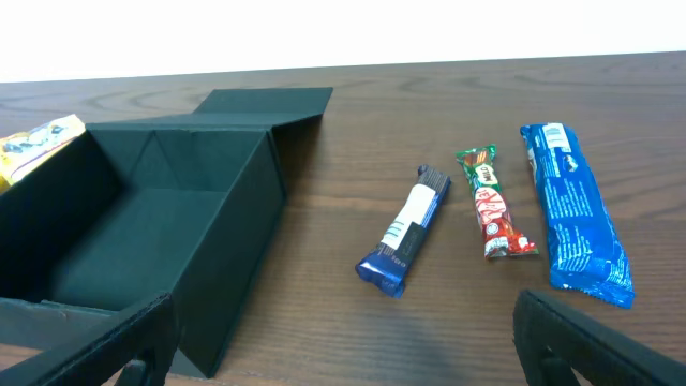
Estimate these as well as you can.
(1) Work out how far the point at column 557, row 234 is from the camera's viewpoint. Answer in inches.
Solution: I'd say 9.8 in.
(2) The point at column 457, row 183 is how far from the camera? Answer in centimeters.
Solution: That's 34.6 cm.
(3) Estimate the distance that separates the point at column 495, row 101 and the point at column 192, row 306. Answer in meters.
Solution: Looks like 0.426 m.
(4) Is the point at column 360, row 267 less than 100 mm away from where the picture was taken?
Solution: No.
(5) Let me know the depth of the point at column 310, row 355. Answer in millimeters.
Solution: Roughly 234 mm from the viewpoint.
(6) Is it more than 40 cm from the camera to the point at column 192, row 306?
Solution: No.
